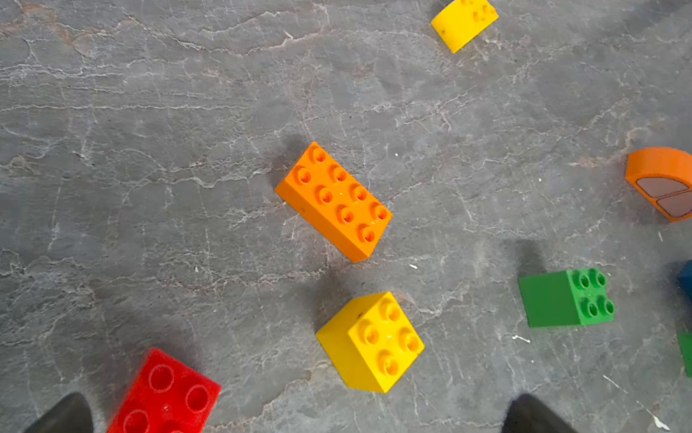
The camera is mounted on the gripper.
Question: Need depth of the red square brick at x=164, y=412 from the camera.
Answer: 0.162 meters.

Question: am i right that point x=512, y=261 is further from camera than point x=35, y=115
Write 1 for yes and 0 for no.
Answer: 1

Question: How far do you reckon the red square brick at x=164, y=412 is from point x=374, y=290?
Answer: 0.136 meters.

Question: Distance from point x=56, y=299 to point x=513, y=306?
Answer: 0.277 meters.

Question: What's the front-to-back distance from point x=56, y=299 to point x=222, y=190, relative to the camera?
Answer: 0.048 meters.

